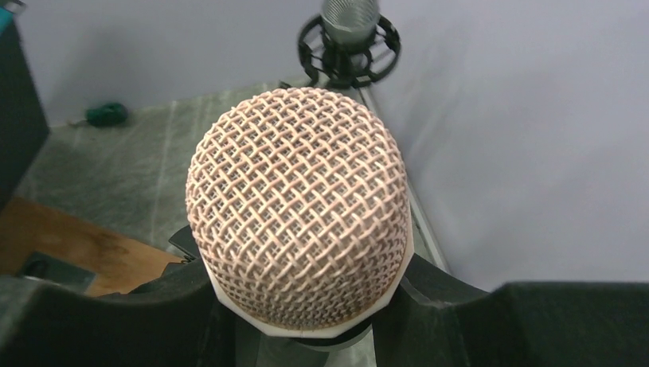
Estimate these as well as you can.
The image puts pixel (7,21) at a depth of 32.3 cm.
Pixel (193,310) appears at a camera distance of 6.8 cm.
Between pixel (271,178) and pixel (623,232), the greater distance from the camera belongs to pixel (623,232).
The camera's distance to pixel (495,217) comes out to 41.2 cm.
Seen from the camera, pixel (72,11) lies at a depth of 43.5 cm.
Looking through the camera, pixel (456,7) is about 38.1 cm away.
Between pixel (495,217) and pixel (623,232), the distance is 15.0 cm.
